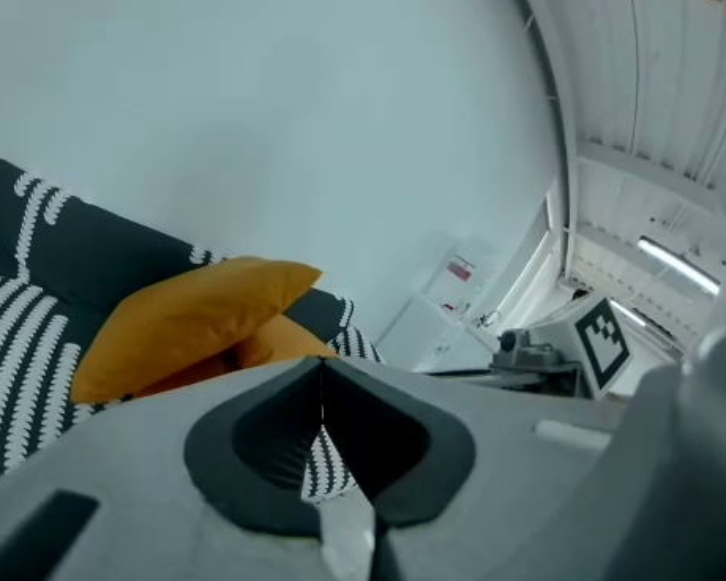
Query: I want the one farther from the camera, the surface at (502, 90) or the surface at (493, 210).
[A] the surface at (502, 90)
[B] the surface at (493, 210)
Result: [B] the surface at (493, 210)
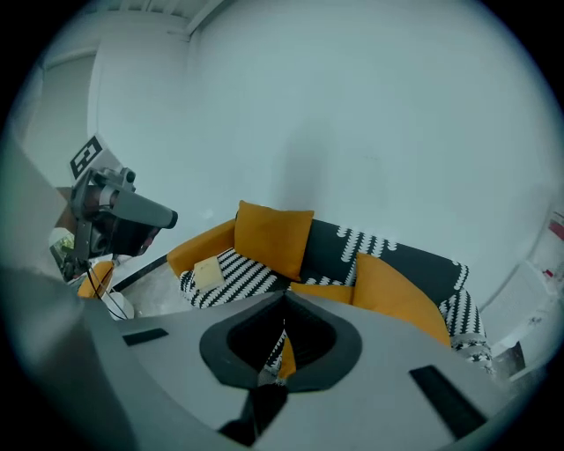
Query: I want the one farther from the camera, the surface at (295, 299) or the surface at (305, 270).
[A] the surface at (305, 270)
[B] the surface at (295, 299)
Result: [A] the surface at (305, 270)
